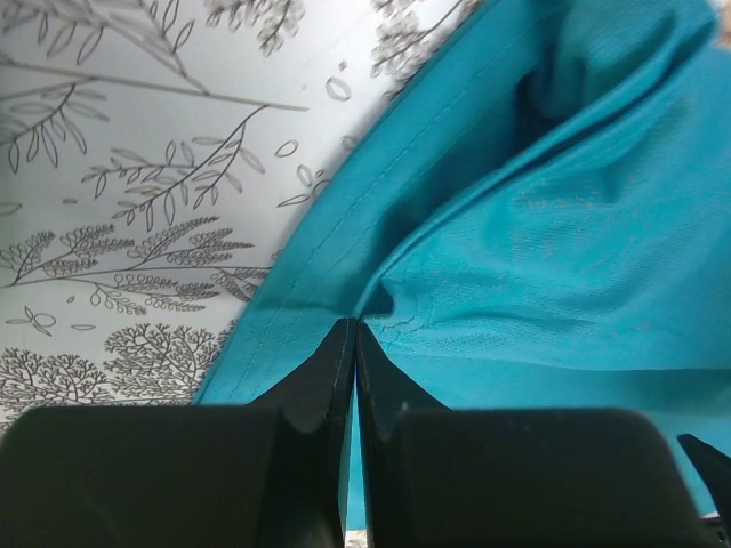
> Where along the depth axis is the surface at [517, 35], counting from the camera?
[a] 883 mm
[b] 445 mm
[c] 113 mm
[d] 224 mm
c
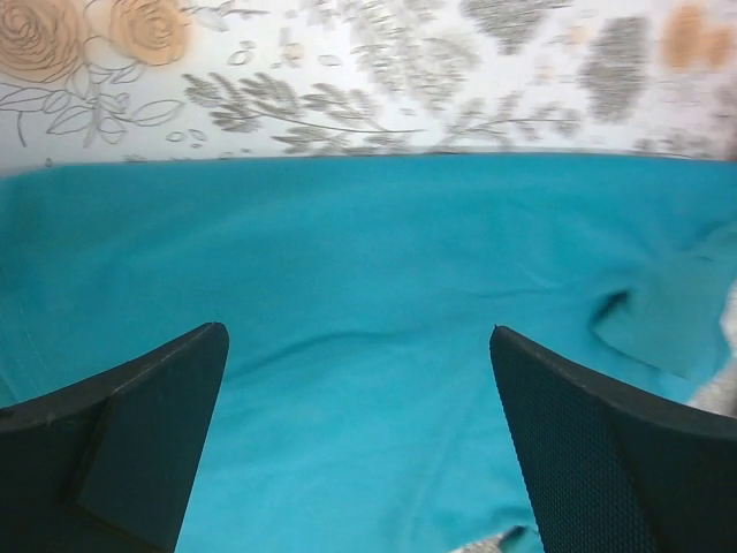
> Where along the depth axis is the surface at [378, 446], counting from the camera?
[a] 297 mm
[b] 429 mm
a
